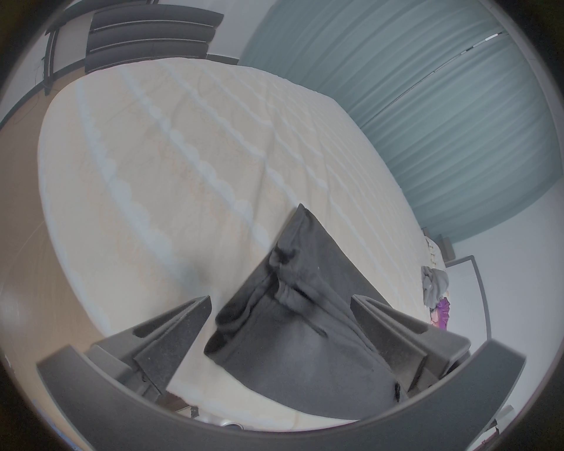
Estimate the camera's range to the spot at pixel x=157, y=311. [cm]
Answer:
7.9
For this image, determine the depth of the spot at pixel x=326, y=145. [cm]
Answer:
34.9
Estimate how far the spot at pixel x=253, y=326 lies from the spot at pixel x=157, y=311 in the physical scene. [cm]
Answer:
7.3
Quick one: depth of the spot at pixel x=354, y=346 (cm)?
Answer:
15.7
